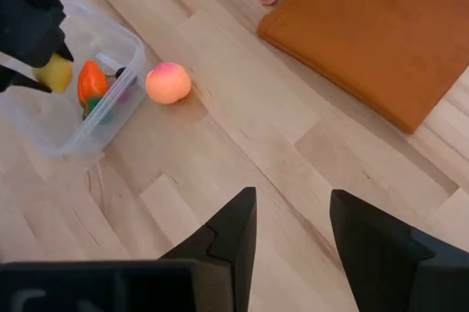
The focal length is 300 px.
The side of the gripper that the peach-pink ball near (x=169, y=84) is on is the left.
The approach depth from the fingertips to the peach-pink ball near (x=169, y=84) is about 259 mm.
